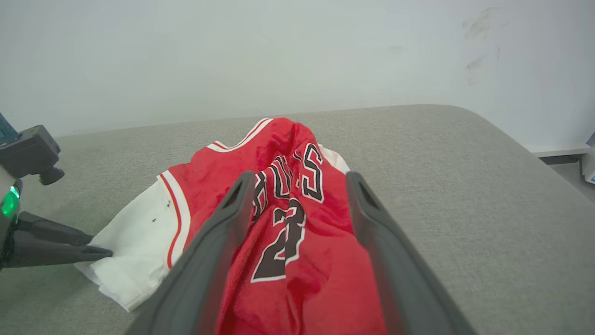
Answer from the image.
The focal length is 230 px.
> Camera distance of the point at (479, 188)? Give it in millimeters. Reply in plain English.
Approximately 255 mm.
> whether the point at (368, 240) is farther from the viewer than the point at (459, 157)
nope
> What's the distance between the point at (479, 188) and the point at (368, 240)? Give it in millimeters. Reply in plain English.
About 254 mm apart.
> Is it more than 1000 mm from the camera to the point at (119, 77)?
nope
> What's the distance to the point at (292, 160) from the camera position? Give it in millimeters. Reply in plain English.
Close to 268 mm.
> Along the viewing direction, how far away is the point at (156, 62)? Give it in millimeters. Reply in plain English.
Estimated at 532 mm.
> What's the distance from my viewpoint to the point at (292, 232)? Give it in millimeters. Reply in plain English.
That's 179 mm.
